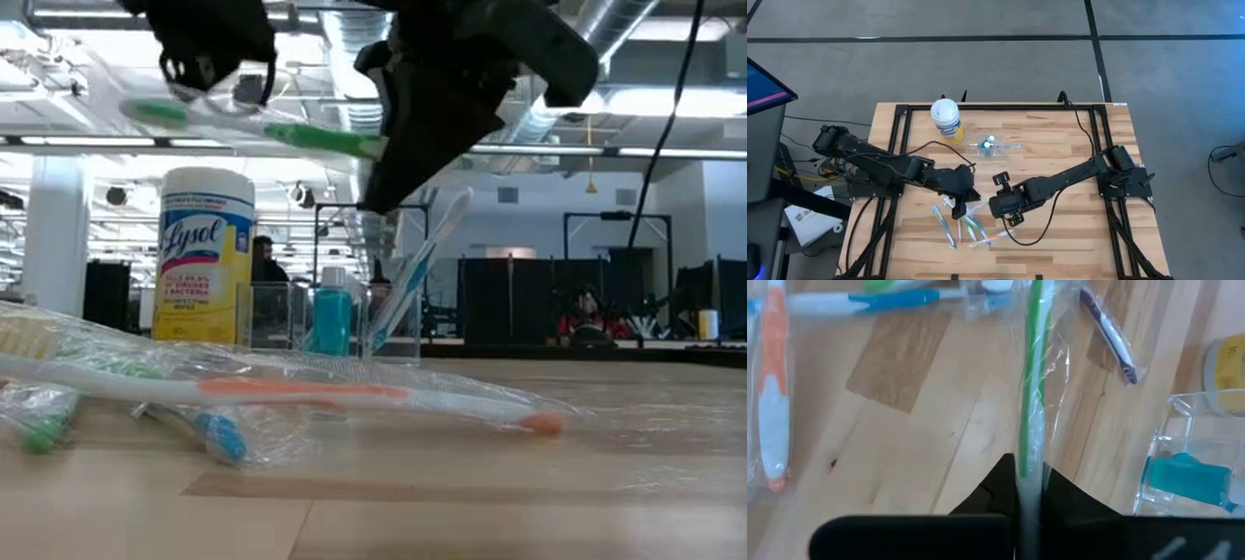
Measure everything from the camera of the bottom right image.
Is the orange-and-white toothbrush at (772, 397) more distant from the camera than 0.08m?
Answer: yes
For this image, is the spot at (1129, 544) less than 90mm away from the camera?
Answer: yes
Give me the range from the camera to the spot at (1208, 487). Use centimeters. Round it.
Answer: 23cm
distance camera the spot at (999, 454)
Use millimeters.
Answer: 215mm
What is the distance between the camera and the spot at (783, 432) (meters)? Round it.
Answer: 0.15m
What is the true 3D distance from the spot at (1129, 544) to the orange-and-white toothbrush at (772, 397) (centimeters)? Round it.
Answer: 19cm
